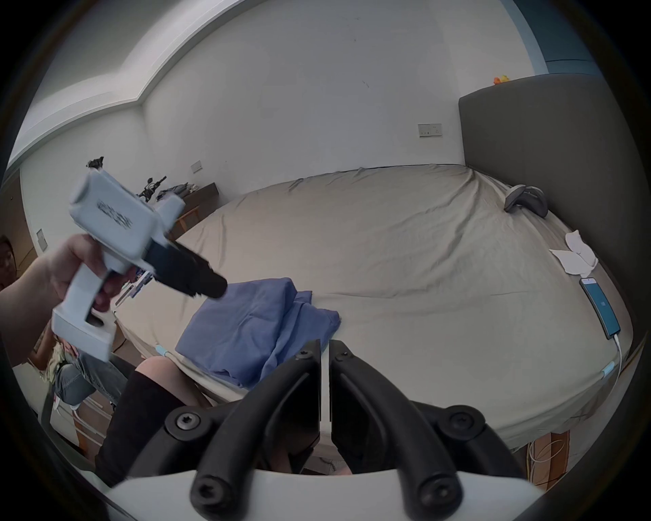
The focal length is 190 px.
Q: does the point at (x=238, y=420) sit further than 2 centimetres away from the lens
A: yep
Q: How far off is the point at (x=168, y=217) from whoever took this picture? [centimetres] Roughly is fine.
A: around 16 centimetres
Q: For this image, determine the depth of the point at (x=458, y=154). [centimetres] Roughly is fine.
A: around 102 centimetres
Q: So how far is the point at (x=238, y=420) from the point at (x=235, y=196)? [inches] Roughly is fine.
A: around 78 inches
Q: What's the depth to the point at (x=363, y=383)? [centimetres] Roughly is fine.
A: around 6 centimetres
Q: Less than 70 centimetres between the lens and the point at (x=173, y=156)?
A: nope
